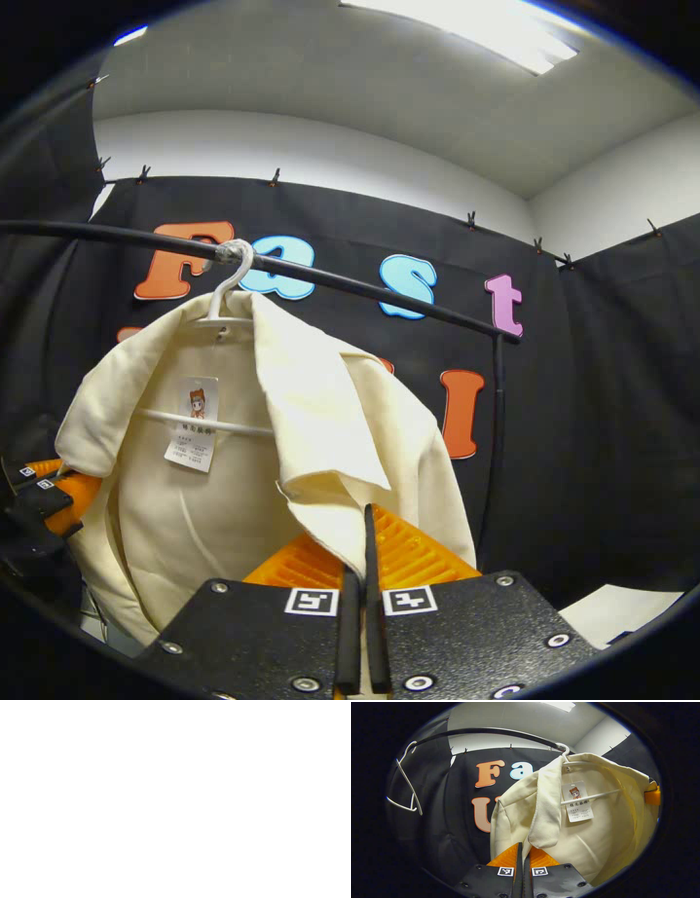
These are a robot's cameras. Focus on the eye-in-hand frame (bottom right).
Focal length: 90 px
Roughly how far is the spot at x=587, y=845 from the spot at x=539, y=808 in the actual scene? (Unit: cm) 17.8
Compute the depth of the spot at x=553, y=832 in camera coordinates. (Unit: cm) 11.3
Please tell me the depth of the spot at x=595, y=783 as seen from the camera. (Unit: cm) 18.6
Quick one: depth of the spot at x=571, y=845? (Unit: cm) 16.5
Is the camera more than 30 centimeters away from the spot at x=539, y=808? No.
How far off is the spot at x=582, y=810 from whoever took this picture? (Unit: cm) 18.4
